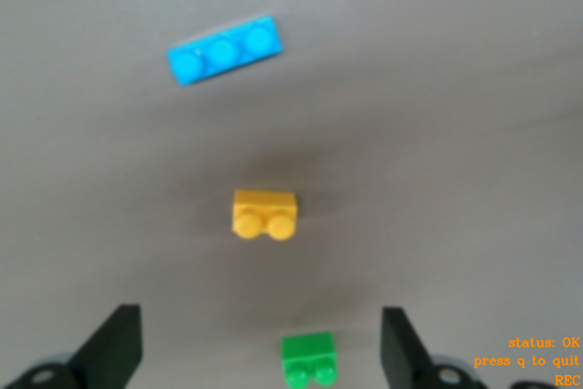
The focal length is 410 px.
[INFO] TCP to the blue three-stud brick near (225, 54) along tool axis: 18.3 cm.
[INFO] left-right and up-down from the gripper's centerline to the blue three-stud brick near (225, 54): 4.2 cm to the left, then 13.5 cm up.
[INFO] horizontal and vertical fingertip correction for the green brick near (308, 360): 3.2 cm to the right, then 19.1 cm down.
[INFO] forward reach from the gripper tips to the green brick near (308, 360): 28.4 cm.
